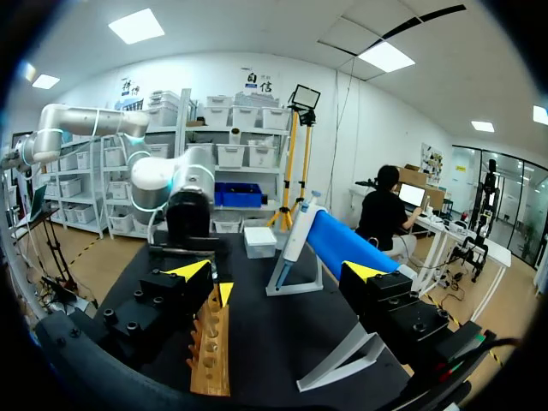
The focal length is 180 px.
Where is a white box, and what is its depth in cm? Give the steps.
Position in the image: (259, 237)
Edges: (244, 243), (276, 241)
Size in the image = sqrt((276 - 244)^2 + (243 - 241)^2) = 32 px
Actual size ≈ 11.1 cm
Depth = focal length * actual size / size in the image = 180 * 11.1 / 32 = 62.4 cm
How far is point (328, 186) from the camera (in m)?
2.686
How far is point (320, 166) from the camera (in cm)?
257.9
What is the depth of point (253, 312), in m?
0.378
